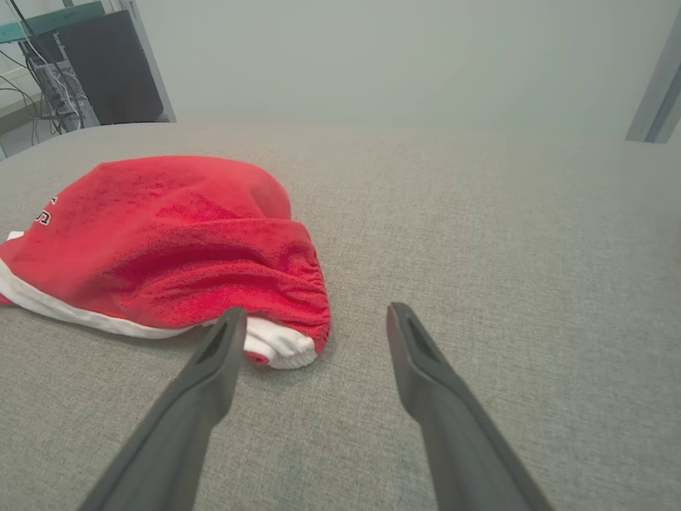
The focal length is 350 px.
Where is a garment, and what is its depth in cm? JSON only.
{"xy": [166, 242], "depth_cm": 15.9}
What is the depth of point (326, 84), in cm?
70.6
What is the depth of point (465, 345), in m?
0.174
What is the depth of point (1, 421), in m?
0.193
